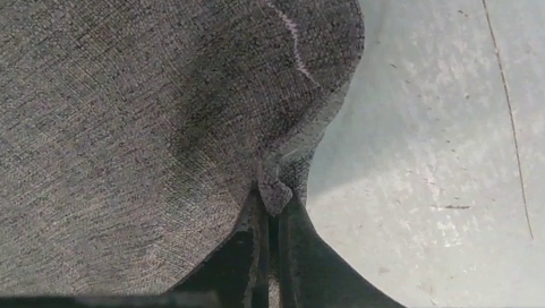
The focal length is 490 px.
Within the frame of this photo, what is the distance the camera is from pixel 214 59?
12.7 centimetres

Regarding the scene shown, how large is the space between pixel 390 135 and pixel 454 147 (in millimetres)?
18

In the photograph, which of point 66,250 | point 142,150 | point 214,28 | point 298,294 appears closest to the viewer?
point 298,294

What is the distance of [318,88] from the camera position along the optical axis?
0.419 ft

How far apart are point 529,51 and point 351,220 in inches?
2.77

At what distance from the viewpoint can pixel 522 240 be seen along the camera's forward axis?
0.152 meters

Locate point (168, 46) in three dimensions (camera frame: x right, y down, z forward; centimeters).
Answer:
(-2.7, -2.8, 12.6)

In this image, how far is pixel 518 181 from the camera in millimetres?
139

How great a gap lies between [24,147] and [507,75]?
5.47 inches

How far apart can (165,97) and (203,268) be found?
60 millimetres

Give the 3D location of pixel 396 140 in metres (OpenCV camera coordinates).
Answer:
(0.034, -0.004, 0.136)

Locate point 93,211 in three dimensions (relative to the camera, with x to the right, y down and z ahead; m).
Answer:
(-0.059, 0.019, 0.163)

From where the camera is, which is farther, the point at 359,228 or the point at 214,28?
the point at 359,228

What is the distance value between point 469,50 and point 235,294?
0.082 metres

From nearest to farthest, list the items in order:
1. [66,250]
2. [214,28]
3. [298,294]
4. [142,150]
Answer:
1. [298,294]
2. [214,28]
3. [142,150]
4. [66,250]

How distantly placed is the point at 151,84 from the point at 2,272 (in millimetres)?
109

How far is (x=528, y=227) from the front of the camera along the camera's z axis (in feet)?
0.488

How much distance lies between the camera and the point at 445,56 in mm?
119

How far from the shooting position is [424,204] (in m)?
0.148

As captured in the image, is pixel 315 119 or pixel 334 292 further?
pixel 315 119

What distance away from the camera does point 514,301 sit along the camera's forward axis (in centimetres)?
16.9

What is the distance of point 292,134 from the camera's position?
137 mm

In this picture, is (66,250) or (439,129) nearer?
(439,129)
